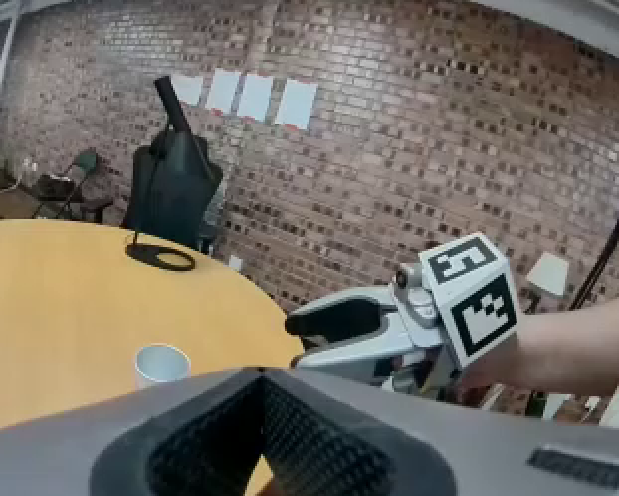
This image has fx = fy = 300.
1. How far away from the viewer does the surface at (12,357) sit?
Roughly 12.2 in
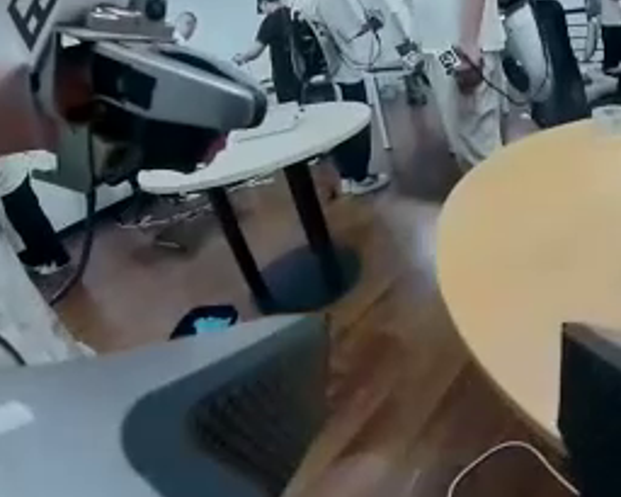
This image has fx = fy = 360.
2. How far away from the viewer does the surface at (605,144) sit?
Roughly 23.1 in
